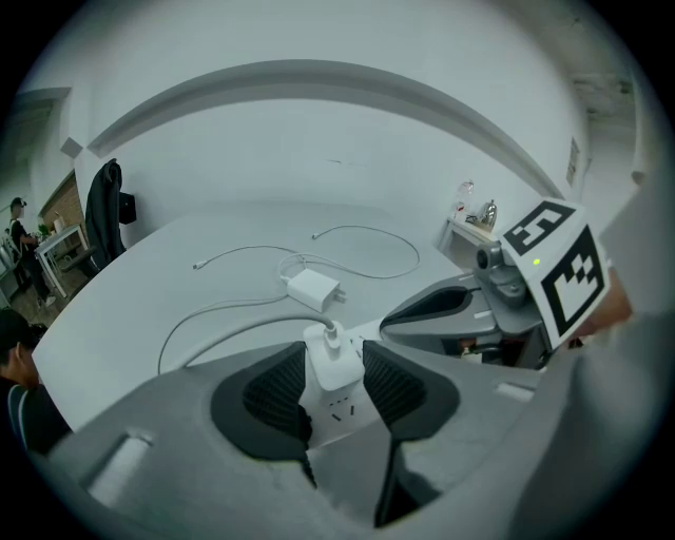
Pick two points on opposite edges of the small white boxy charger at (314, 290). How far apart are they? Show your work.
Real size ≈ 5.0 cm
Edge pixels: (307, 305), (322, 276)
Apparent size = √((322 − 307)² + (305 − 276)²) = 33 px
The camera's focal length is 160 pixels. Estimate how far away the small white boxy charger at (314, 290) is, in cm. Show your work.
Distance from the camera = focal length × real size ÷ apparent size = 160 × 5.0 ÷ 33 = 24.2 cm
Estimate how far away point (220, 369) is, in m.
0.049
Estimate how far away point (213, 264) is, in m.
0.295
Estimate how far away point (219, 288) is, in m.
0.239
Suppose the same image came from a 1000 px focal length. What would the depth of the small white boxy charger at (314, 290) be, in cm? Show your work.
Distance from the camera = focal length × real size ÷ apparent size = 1000 × 5.0 ÷ 33 = 151.5 cm
